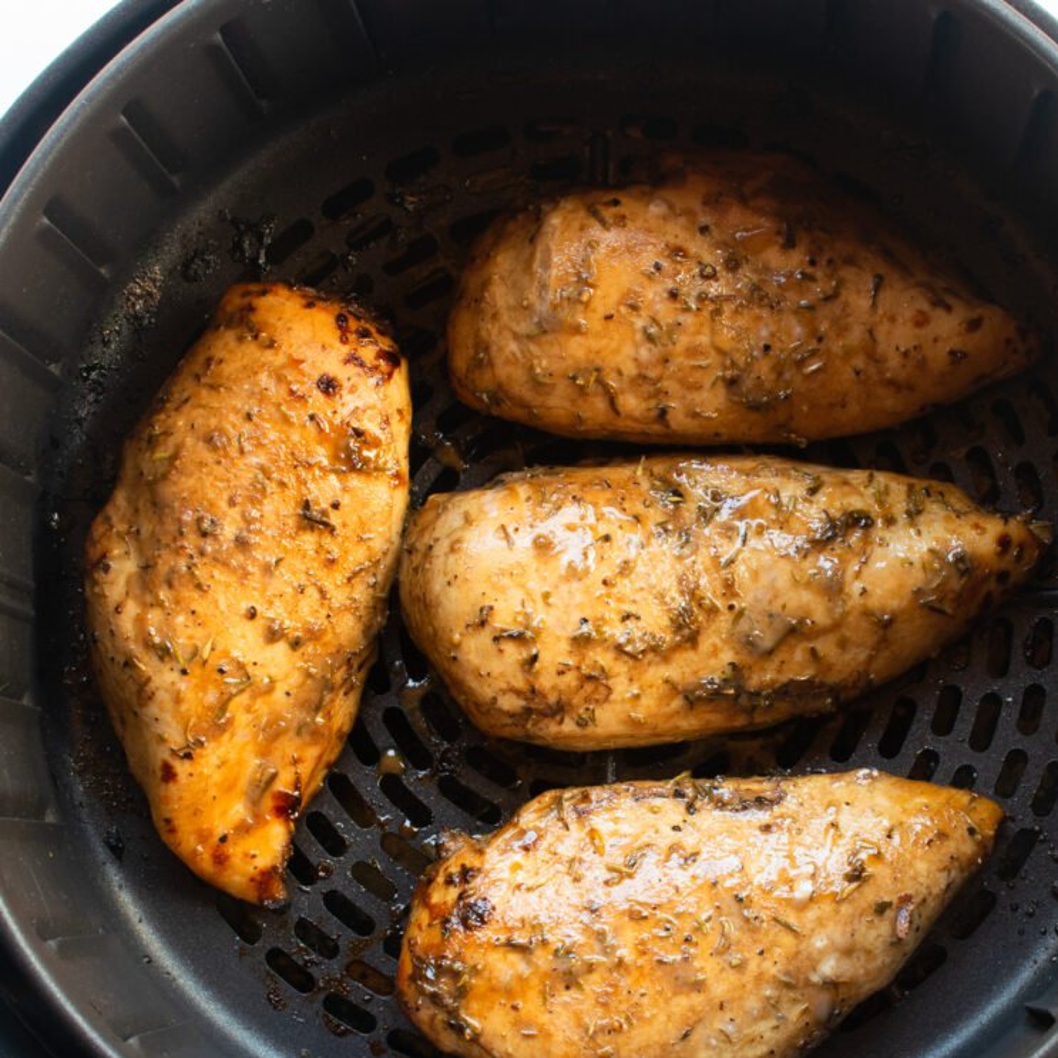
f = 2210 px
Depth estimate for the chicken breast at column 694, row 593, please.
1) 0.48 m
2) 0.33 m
1

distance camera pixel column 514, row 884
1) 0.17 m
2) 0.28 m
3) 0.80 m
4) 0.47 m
4

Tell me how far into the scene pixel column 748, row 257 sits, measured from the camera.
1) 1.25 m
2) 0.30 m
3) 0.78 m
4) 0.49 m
4

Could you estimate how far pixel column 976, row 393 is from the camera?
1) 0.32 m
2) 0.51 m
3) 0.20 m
2

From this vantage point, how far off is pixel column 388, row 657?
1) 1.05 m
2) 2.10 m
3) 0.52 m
3

